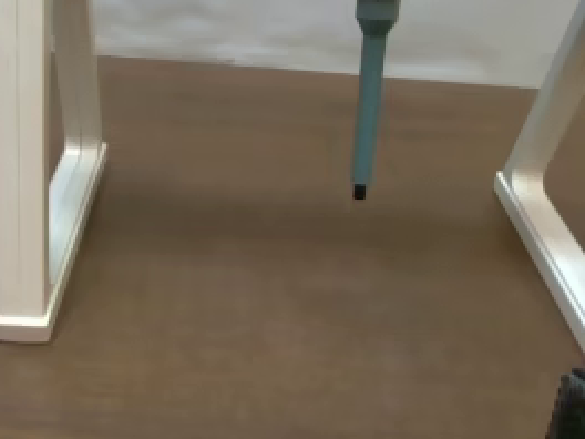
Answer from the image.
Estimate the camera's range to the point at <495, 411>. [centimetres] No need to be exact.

about 34 cm

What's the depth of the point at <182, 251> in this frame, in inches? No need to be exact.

about 16 in

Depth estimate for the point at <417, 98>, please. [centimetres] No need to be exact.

about 61 cm

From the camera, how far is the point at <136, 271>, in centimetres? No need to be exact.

about 39 cm

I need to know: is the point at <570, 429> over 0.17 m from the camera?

no

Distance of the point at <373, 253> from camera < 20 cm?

no

